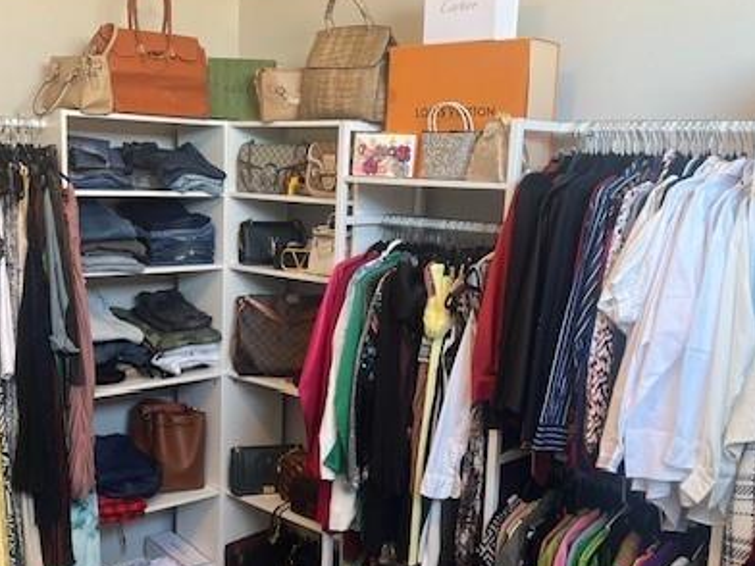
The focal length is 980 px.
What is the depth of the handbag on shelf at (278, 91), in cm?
313.3
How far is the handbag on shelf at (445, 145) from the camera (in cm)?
266.2
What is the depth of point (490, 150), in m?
2.541
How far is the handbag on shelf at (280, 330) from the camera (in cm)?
335.7
